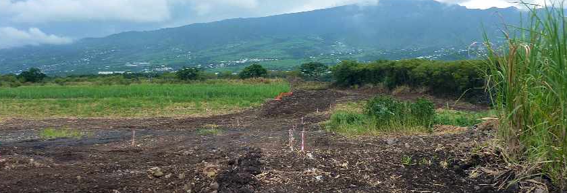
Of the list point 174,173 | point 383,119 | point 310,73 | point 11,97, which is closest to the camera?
point 174,173

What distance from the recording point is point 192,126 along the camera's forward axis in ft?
42.7

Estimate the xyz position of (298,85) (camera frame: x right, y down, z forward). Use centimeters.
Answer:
(123, -96, 3767)

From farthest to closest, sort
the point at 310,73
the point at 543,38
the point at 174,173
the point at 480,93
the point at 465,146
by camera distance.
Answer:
the point at 310,73
the point at 480,93
the point at 174,173
the point at 465,146
the point at 543,38

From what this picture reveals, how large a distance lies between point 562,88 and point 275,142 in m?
5.06

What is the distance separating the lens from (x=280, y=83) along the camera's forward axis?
37.3 m

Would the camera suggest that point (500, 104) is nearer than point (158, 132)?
Yes

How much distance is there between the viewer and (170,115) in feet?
54.8

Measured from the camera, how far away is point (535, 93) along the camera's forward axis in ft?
11.9

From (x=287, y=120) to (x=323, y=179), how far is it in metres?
9.47

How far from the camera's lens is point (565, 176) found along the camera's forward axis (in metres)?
3.09

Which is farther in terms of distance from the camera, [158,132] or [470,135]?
[158,132]

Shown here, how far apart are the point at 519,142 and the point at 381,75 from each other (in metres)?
26.6

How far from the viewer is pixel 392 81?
91.5 feet

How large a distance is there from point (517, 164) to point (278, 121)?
10445 mm

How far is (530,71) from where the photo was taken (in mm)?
3652

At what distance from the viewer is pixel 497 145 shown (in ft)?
12.9

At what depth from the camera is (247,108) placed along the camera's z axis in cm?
1931

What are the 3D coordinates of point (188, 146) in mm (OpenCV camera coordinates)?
(-1701, 901, 7777)

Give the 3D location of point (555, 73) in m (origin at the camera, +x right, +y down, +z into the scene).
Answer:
(1.93, -0.16, 3.18)

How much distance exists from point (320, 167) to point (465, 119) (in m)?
6.14

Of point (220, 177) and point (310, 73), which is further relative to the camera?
point (310, 73)

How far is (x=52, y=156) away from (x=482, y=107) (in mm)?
16745
